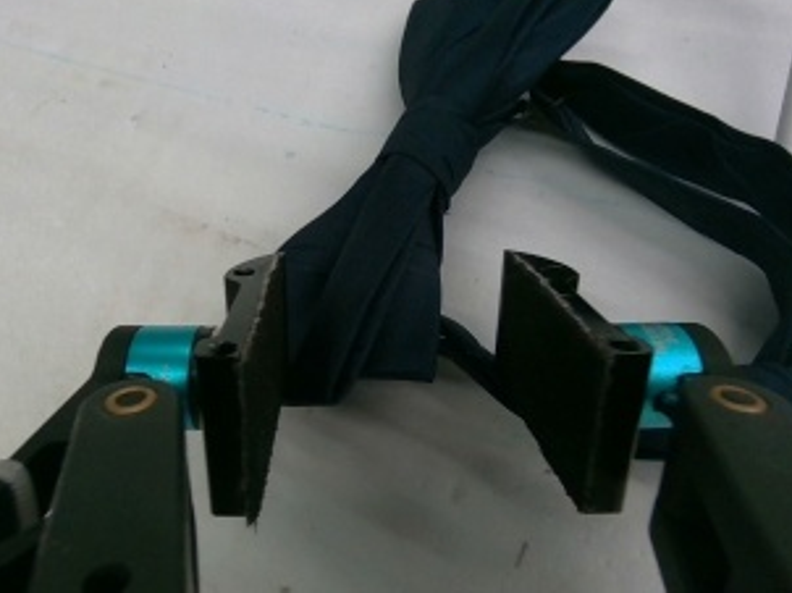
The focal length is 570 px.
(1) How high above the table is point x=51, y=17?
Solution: Its height is 0.0cm.
